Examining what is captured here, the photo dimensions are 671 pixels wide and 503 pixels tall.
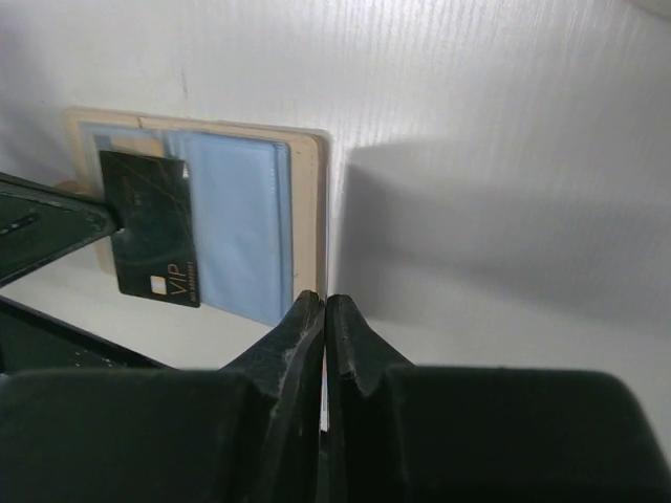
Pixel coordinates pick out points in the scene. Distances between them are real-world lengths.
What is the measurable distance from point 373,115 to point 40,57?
0.196 m

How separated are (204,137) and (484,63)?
12.7cm

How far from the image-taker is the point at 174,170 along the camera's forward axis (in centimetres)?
21.0

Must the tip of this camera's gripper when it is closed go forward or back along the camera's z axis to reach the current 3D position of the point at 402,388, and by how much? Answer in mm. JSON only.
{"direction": "back", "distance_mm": 116}

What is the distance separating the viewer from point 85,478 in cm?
2.9

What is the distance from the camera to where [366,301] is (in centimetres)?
20.5

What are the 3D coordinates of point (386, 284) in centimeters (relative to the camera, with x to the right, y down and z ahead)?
(2.5, 1.7, 19.6)

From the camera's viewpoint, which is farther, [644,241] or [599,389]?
[644,241]

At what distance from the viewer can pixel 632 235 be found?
14.7 centimetres

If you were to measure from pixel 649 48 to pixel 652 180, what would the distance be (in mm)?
42

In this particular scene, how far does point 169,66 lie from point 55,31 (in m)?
0.076

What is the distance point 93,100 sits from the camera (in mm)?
223

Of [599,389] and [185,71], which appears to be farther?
[185,71]

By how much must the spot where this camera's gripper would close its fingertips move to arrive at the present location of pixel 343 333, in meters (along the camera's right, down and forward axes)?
(0.005, 0.002, -0.050)

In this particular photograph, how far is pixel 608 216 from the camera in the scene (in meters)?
0.148

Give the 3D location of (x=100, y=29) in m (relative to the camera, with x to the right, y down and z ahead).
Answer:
(-0.116, -0.109, 0.204)

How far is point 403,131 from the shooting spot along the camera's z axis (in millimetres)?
165

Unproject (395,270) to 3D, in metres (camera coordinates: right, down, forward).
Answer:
(0.029, 0.010, 0.191)

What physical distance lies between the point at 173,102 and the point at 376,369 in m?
0.180

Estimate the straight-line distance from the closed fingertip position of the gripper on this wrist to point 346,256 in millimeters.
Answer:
52

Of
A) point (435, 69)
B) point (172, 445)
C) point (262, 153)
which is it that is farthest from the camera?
point (262, 153)

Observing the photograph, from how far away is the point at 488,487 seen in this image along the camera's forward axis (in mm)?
28

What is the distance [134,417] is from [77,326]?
1.158 feet

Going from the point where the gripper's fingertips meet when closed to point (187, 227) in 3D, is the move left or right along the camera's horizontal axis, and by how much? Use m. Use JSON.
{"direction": "left", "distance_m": 0.076}

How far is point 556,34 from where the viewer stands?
133 millimetres

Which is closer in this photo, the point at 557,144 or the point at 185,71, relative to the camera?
the point at 557,144

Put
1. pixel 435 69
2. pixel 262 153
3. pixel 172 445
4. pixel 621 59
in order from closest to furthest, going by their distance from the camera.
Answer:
pixel 172 445, pixel 621 59, pixel 435 69, pixel 262 153
